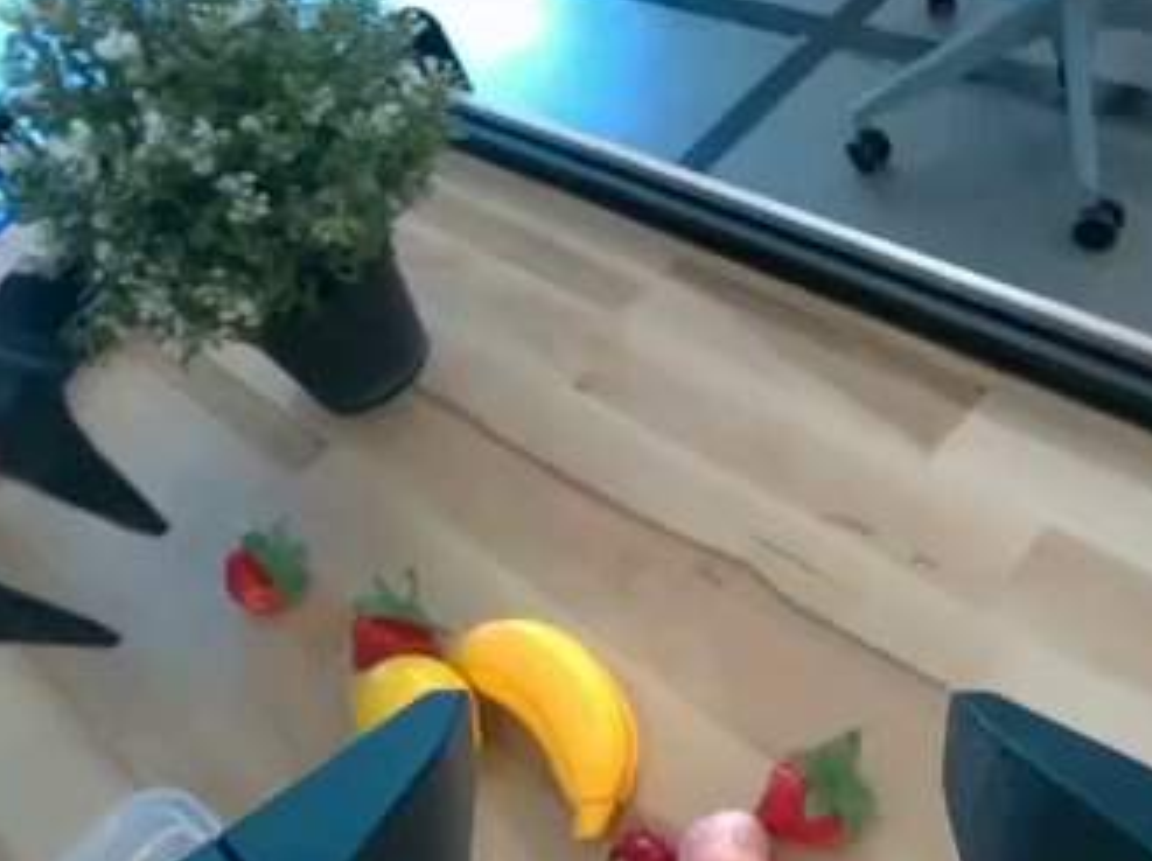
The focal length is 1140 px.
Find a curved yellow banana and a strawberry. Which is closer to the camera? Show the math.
Curved yellow banana: pixel (533, 670), depth ≈ 41.2 cm
Strawberry: pixel (821, 799), depth ≈ 35.3 cm
Compare the depths: 35.3 < 41.2
Closer to the camera: strawberry
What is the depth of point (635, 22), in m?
2.247
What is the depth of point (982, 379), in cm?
46.3
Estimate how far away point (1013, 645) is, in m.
0.395
